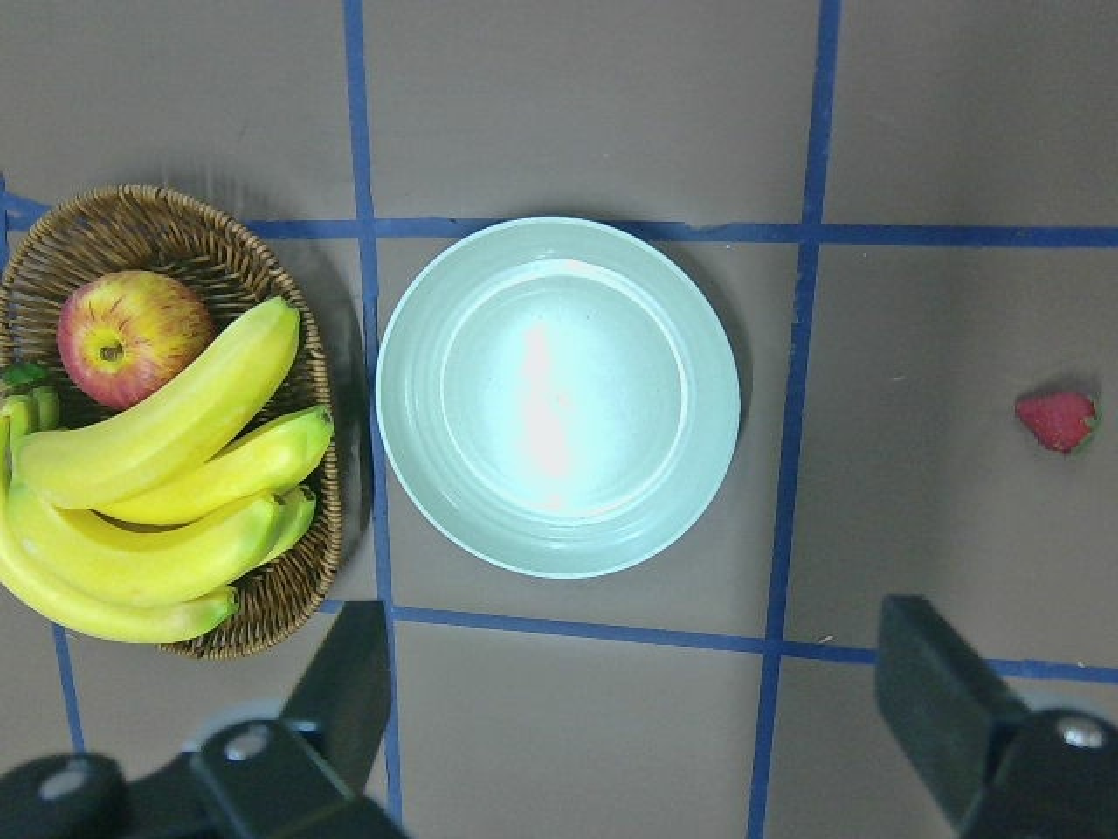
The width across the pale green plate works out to 19.7cm.
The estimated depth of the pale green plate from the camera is 45.3cm.
